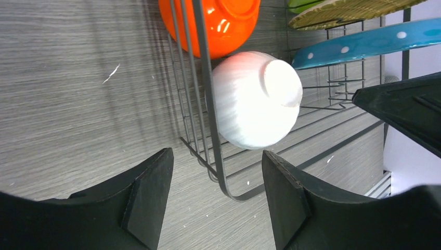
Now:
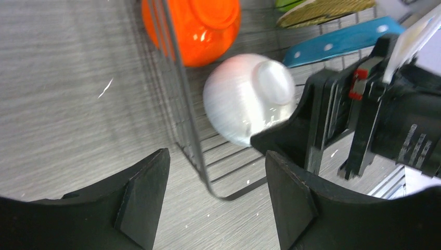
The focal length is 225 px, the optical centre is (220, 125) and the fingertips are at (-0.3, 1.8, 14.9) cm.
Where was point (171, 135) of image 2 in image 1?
[176, 129]
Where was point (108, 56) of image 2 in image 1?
[117, 39]
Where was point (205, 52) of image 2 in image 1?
[219, 44]
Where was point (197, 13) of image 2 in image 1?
[218, 1]
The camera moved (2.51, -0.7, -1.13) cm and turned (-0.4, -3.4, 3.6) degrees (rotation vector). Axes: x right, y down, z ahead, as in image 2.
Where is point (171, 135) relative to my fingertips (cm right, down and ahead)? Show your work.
Same point in image 1: (176, 129)
Lens distortion: small
Corrected for the turn = (176, 129) rotated by (0.4, 3.4, -3.6) degrees = (190, 130)
Shift in x = 190 − 171 = 19 px
Pixels from centre = 190 − 220 = -30 px
Depth = (focal length × move right − pixels from centre × move ahead) ÷ shift = (225 × 2.51 − (-30) × (-1.13)) ÷ 19 = (564.75 − 33.9) ÷ 19 = 530.85 ÷ 19 = 27.9 cm
Right of the camera = (x − centre x) × depth ÷ focal length = (171 − 220) × 27.9 ÷ 225 = -6.1 cm
Down from the camera = (y − centre y) × depth ÷ focal length = (135 − 125) × 27.9 ÷ 225 = 1.2 cm
Offset = (right, down, depth) − fingertips = (-6.1, 1.2, 27.9) − (-0.3, 1.8, 14.9) = (-5.8, -0.6, 13.0) cm
If I closed now, would that point be between the fingertips? no
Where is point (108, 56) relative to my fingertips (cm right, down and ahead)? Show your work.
Same point in image 1: (117, 39)
Lens distortion: small
Corrected for the turn = (117, 39) rotated by (0.4, 3.4, -3.6) degrees = (127, 45)
Shift in x = 127 − 108 = 19 px
Pixels from centre = 127 − 220 = -93 px
Depth = (focal length × move right − pixels from centre × move ahead) ÷ shift = (225 × 2.51 − (-93) × (-1.13)) ÷ 19 = (564.75 − 105.09) ÷ 19 = 459.66 ÷ 19 = 24.2 cm
Right of the camera = (x − centre x) × depth ÷ focal length = (108 − 220) × 24.2 ÷ 225 = -12.0 cm
Down from the camera = (y − centre y) × depth ÷ focal length = (56 − 125) × 24.2 ÷ 225 = -7.4 cm
Offset = (right, down, depth) − fingertips = (-12.0, -7.4, 24.2) − (-0.3, 1.8, 14.9) = (-11.7, -9.2, 9.3) cm
If I closed now, would that point be between the fingertips? no
